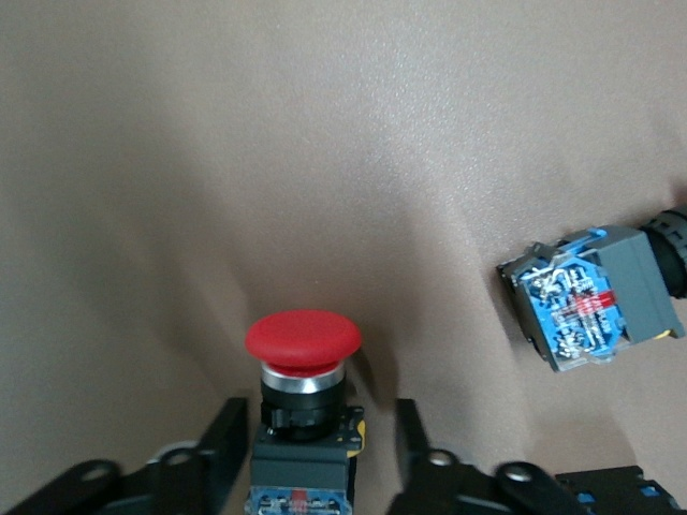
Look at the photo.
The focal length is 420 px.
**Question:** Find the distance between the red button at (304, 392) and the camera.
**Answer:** Around 13 centimetres

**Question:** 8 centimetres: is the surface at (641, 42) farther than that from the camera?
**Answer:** Yep

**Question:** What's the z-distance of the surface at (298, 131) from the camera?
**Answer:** Around 15 centimetres

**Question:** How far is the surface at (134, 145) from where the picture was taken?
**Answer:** Around 15 centimetres

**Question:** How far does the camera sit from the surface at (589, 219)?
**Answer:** Around 15 centimetres

